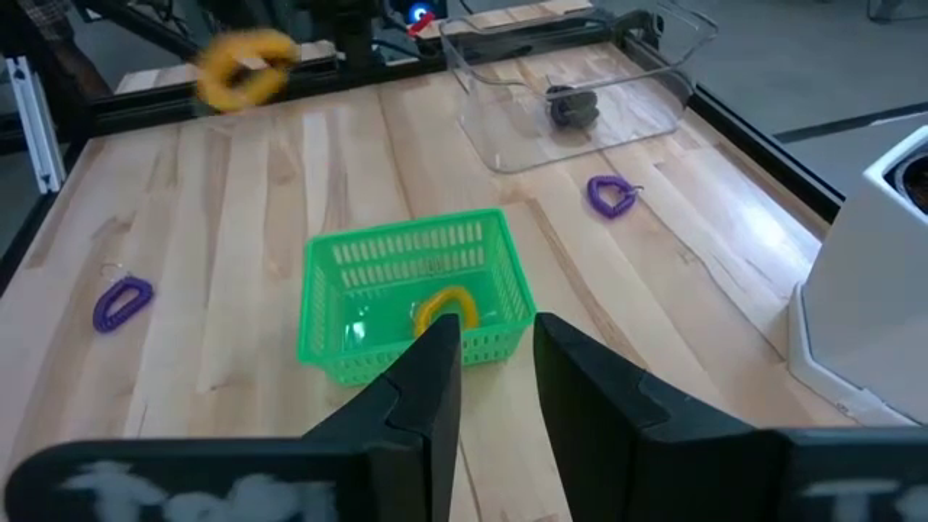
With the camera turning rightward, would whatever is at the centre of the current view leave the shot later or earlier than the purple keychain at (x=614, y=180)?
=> earlier
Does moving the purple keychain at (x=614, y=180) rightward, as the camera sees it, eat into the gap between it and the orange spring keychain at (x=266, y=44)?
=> no
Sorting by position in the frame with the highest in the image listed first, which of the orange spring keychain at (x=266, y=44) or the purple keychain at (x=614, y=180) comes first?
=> the orange spring keychain
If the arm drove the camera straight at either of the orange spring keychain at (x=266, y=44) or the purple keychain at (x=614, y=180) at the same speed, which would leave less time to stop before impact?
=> the orange spring keychain
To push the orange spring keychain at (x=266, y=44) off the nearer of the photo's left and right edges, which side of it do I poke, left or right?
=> right
